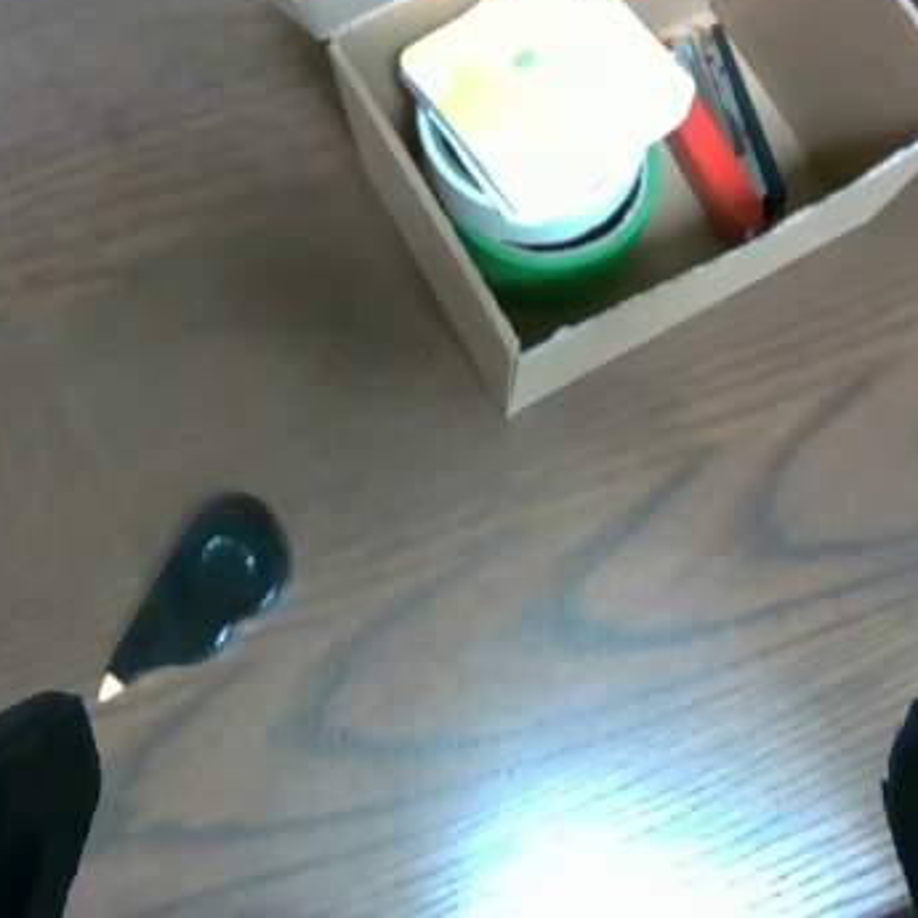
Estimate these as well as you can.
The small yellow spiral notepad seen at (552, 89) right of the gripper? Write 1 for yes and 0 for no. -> 1
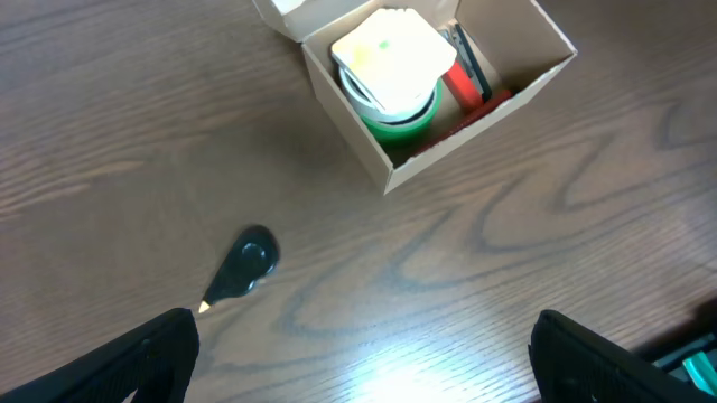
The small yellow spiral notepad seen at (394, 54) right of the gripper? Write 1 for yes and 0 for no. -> 1
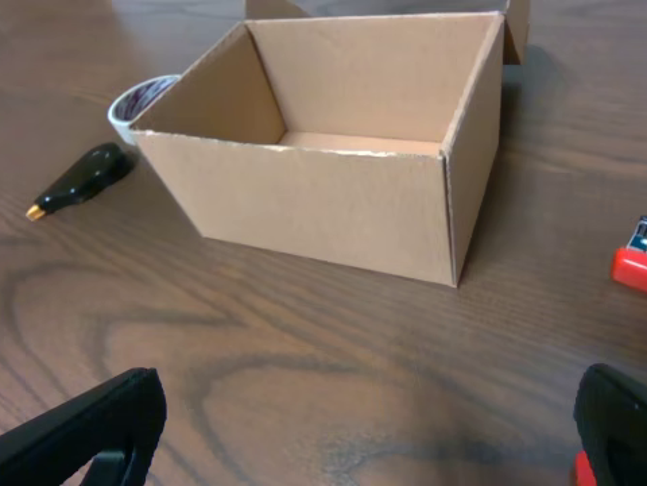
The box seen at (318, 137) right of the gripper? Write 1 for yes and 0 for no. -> 0
